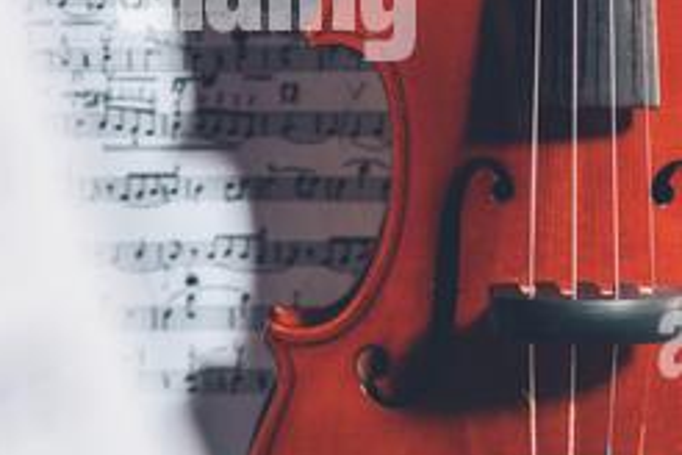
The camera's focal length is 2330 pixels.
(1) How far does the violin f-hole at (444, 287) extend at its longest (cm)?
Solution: 7.5 centimeters.
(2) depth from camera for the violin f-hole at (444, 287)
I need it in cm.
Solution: 65.2 centimeters.
